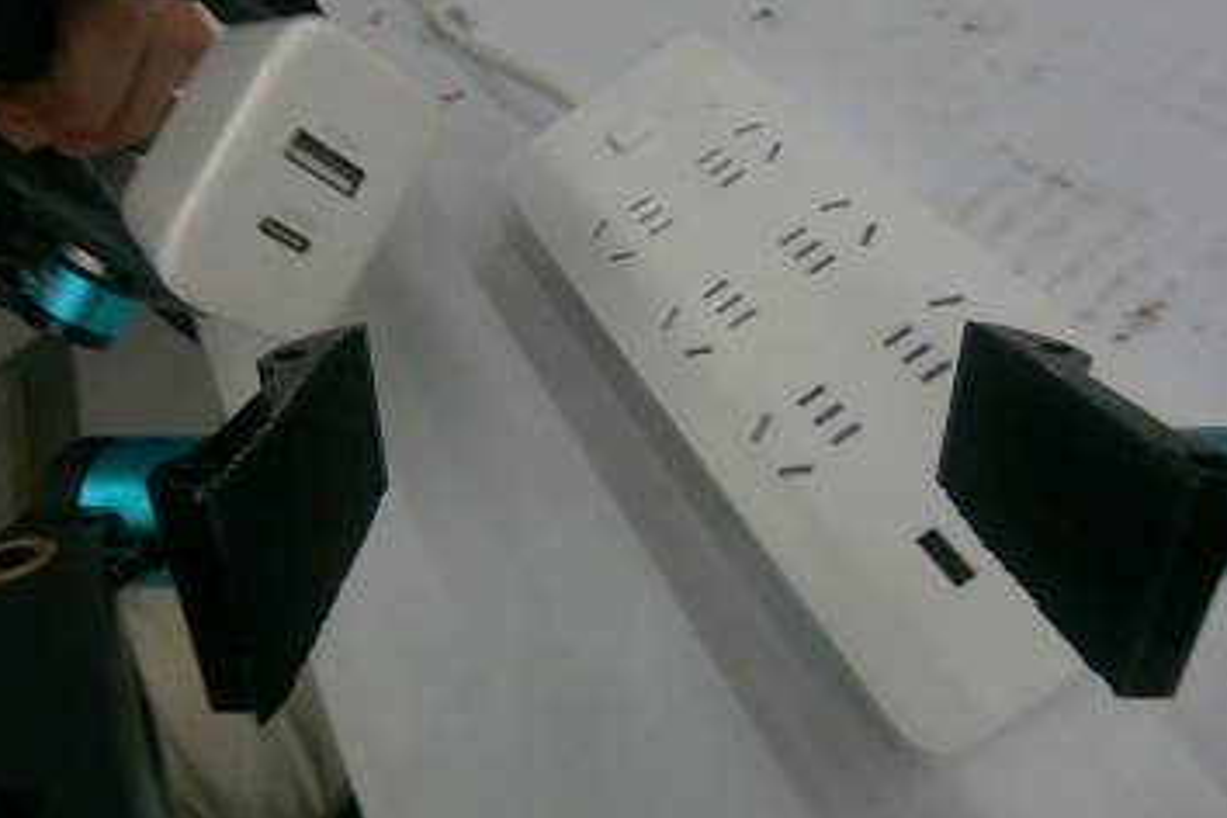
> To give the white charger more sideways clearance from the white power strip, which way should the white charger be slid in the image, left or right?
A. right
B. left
B
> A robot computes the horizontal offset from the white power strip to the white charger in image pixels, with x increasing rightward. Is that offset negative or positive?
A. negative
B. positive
A
